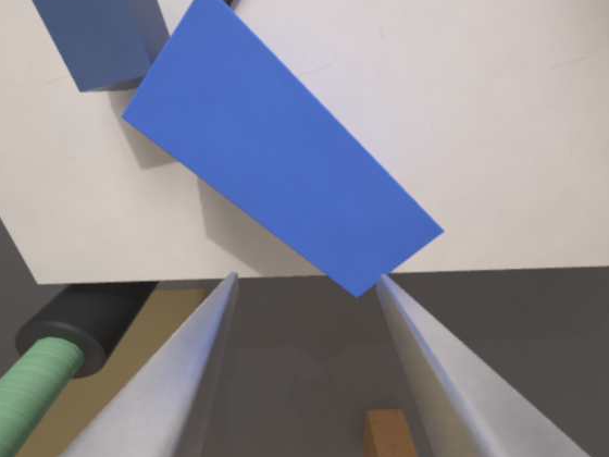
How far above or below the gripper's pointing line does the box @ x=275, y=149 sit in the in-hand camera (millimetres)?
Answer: up: 59 mm
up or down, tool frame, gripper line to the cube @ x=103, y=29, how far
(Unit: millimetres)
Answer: up: 113 mm
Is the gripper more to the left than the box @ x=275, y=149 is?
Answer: no
